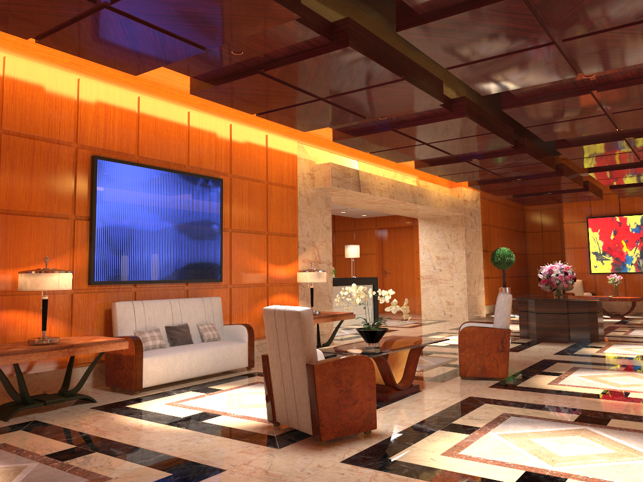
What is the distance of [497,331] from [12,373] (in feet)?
16.5

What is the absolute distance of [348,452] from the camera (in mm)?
3756

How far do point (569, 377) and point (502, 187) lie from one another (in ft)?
26.1

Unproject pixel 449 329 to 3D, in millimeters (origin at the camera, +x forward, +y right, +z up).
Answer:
(12115, 2796, -2406)

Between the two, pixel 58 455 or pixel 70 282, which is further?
pixel 70 282

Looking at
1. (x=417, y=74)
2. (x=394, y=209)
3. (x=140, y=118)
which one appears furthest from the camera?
(x=394, y=209)

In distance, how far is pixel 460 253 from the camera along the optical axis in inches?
575

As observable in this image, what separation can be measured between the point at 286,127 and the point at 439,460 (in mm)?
6636

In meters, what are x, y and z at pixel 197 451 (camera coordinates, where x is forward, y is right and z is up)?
(3.82, -0.85, -1.60)

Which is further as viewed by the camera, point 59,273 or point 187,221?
point 187,221

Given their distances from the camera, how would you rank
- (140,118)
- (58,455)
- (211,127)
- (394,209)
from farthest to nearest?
(394,209), (211,127), (140,118), (58,455)

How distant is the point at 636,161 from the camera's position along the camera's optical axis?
1066 cm

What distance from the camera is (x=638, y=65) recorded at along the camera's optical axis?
595cm

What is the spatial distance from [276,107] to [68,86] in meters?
2.36

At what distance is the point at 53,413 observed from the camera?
16.4 ft

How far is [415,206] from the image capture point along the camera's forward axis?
1271 centimetres

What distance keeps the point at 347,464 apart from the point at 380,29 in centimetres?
509

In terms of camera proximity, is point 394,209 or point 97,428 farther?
point 394,209

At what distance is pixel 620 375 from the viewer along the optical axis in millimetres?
6377

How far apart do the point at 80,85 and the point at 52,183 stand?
119cm

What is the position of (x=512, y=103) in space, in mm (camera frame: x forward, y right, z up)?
(7099, 2439, 1466)

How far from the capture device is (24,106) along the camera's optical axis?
5.71 meters

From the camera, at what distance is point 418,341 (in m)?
5.86
